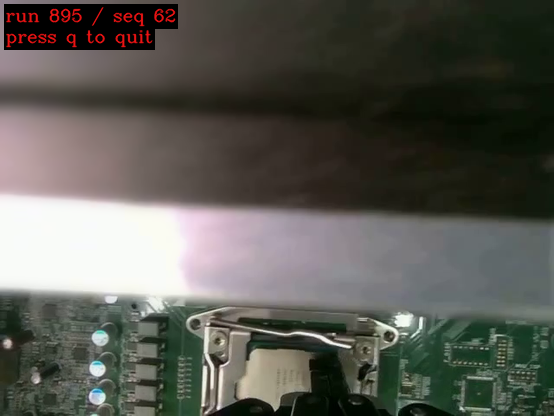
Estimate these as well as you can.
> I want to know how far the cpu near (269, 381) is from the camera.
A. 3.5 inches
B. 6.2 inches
B. 6.2 inches
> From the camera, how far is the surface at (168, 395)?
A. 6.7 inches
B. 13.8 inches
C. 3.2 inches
A. 6.7 inches
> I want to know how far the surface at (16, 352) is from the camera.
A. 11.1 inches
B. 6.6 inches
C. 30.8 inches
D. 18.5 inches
B. 6.6 inches
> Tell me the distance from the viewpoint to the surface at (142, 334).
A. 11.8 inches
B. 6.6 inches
B. 6.6 inches
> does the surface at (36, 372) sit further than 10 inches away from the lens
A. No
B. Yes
A. No
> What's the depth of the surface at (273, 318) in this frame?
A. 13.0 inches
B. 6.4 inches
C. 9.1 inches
B. 6.4 inches
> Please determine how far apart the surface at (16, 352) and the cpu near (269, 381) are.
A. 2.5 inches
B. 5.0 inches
B. 5.0 inches
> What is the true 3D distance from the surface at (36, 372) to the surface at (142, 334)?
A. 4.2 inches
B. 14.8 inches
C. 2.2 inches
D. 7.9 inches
C. 2.2 inches
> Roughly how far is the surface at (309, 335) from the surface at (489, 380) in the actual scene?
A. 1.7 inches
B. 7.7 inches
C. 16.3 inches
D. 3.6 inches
D. 3.6 inches
